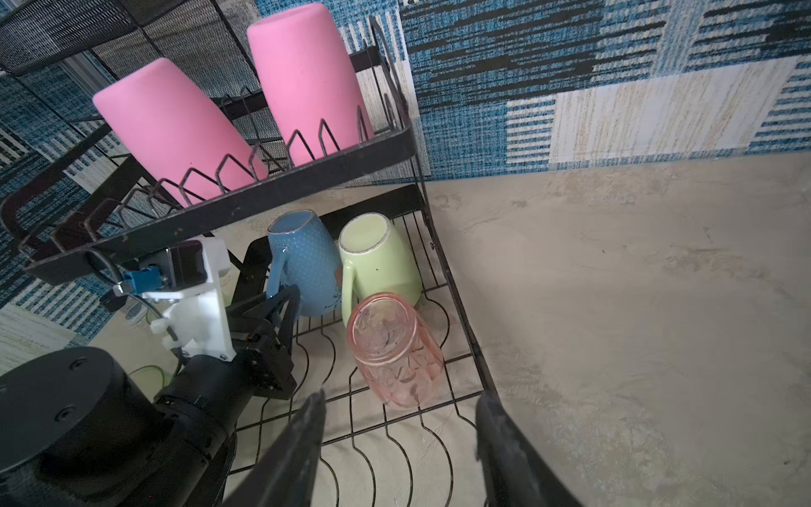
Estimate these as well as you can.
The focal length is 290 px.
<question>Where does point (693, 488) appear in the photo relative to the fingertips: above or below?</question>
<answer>Point (693, 488) appears below the fingertips in the photo.</answer>
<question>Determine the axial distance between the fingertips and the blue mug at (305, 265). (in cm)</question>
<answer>22.4 cm ahead.</answer>
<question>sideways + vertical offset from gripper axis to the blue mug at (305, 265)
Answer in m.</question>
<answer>The gripper should go 0.112 m left and 0.072 m down.</answer>
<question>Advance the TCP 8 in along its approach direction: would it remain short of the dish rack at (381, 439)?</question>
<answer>No.</answer>
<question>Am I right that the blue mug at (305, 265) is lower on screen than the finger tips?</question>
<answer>No.</answer>
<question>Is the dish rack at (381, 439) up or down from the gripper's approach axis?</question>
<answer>Go down.</answer>
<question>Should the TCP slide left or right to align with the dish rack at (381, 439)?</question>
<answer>My answer: left.</answer>
